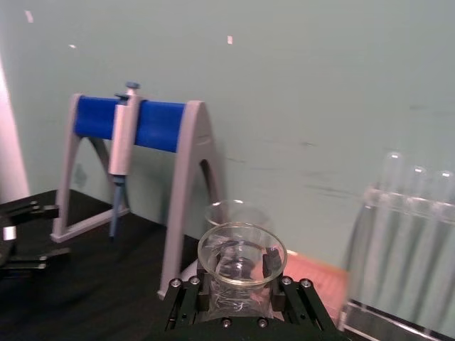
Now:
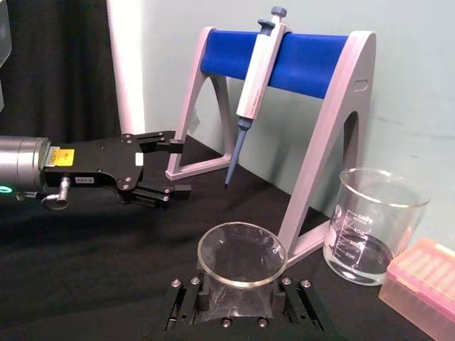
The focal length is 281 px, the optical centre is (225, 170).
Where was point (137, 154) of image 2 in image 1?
[6, 229]
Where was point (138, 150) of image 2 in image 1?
[8, 224]
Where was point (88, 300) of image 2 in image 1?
out of view
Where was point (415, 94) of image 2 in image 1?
[248, 139]
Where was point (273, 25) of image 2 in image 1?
[128, 96]
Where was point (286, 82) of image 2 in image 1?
[148, 141]
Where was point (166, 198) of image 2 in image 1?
[42, 266]
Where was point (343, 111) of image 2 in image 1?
[193, 161]
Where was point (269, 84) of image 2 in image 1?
[135, 143]
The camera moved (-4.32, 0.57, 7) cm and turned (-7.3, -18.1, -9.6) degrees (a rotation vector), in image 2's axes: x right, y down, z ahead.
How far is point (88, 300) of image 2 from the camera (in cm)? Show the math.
Same point in image 1: out of view, so can't triangulate
Depth by eye ≈ 28.6 cm
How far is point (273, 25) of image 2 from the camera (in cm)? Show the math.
Same point in image 1: (128, 96)
Lens distortion: small
Without the rotation = (128, 96) rotated by (7.3, 18.1, 9.6) degrees = (234, 53)
Parallax in x = 234 - 273 = -39 px
Pixels from centre = 234 - 225 = 9 px
Depth = (focal length × move right - pixels from centre × move ahead) / parallax = (281 × (-4.32) - 9 × 7) / (-39) = (-1213.92 - 63) / (-39) = -1276.92 / (-39) = 32.7 cm
